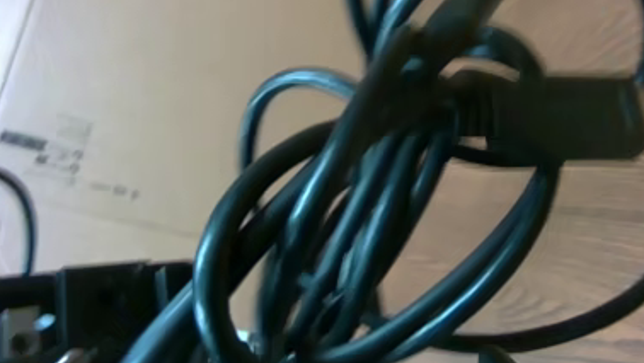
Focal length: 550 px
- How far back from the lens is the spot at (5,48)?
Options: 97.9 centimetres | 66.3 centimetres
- 97.9 centimetres
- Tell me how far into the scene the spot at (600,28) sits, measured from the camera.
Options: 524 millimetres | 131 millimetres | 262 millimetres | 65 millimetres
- 524 millimetres
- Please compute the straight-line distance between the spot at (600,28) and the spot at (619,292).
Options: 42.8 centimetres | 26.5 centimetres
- 26.5 centimetres
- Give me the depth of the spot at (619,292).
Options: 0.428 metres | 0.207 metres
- 0.428 metres
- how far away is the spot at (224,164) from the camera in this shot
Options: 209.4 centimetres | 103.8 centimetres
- 103.8 centimetres
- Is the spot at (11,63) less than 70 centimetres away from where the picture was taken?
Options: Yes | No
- No
